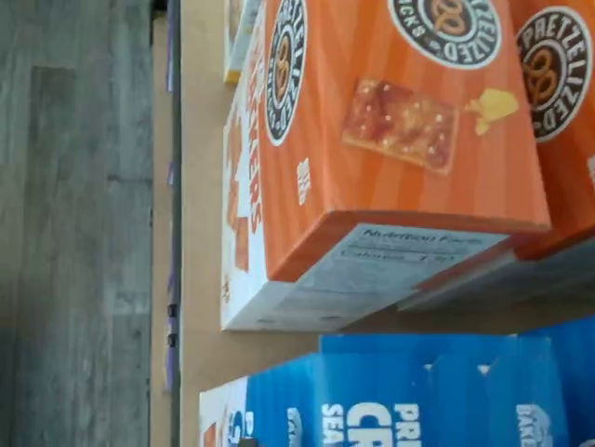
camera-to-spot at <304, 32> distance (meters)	0.18
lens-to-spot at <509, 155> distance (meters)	0.17
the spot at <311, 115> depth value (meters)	0.17
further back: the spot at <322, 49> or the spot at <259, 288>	spot at <259, 288>
